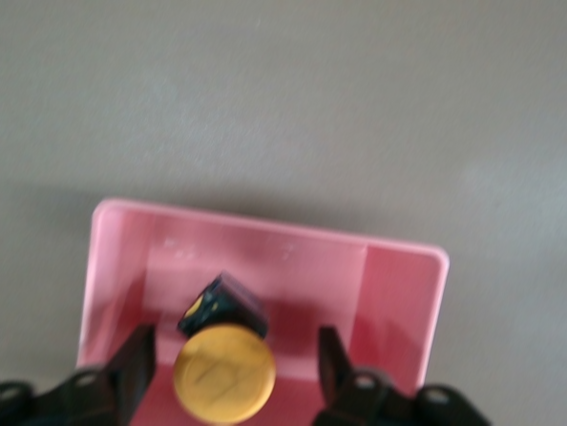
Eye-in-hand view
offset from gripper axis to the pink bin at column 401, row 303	8 centimeters to the right, 1 centimeter up.
